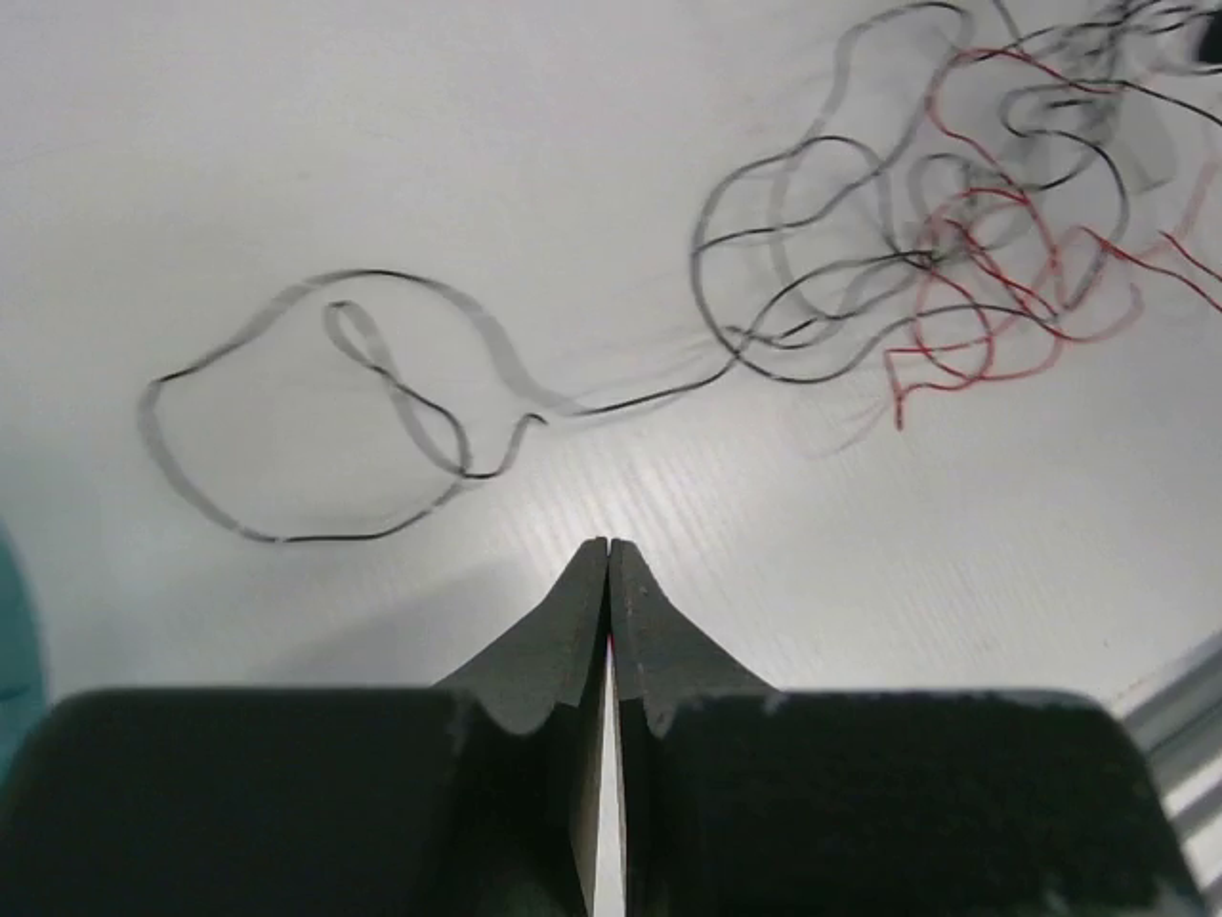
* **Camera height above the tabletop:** 10 inches
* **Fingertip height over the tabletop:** 4 inches
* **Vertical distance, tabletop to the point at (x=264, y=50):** 0 inches
